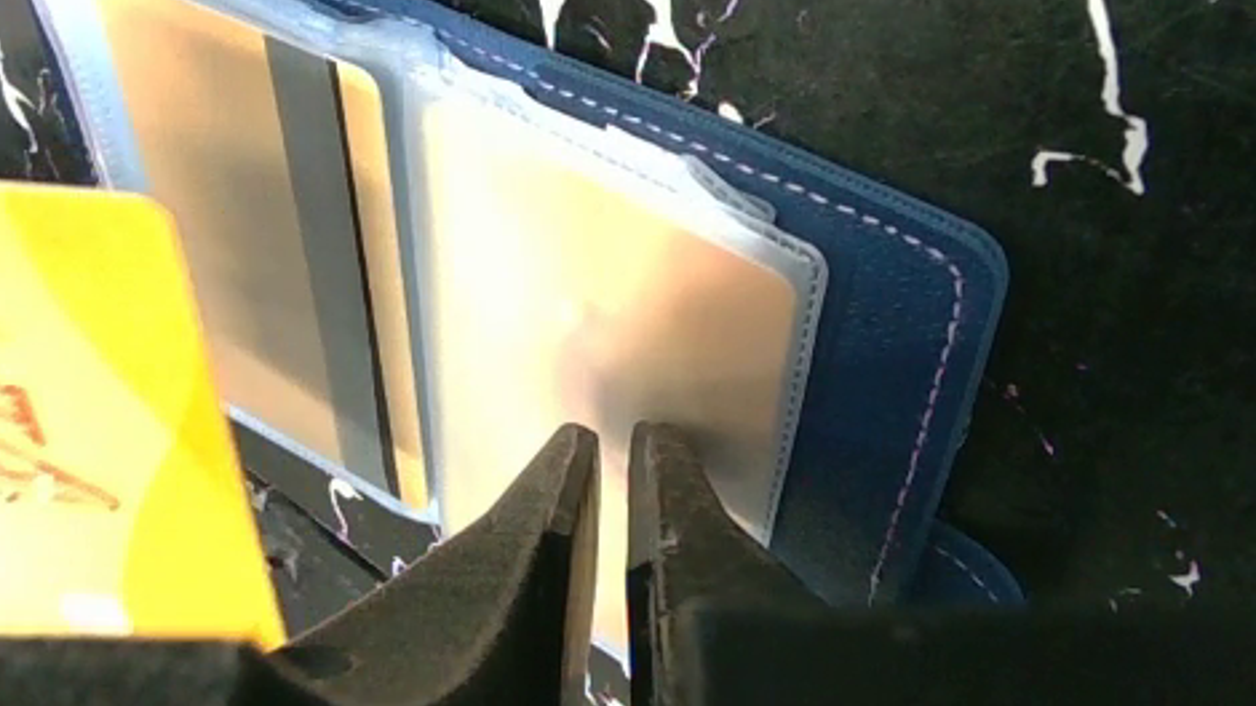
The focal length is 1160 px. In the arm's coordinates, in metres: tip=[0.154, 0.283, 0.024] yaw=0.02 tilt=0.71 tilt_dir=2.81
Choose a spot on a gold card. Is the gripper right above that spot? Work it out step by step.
Gold card: at (607, 324)
Going straight down, the gripper lands at: (635, 427)
Gap right in the image ≈ -0.005 m
Gap up in the image ≈ 0.014 m
Image right, in the arm's axes = (cos(yaw), sin(yaw)) = (cos(0.02), sin(0.02)) = (1.000, 0.020)
Image up, in the arm's axes = (-sin(yaw), cos(yaw)) = (-0.020, 1.000)
Move = gap right * image right + gap up * image up = -0.005 * (1.000, 0.020) + 0.014 * (-0.020, 1.000) = (-0.005, 0.014) m
New position = tip + move = (0.154, 0.283) + (-0.005, 0.014) = (0.149, 0.297) m
Length of the move = sqrt((-0.005)^2 + 0.014^2) = 0.015 m
Lined up (within 0.02 m)? 0.015 < 0.02, so yes
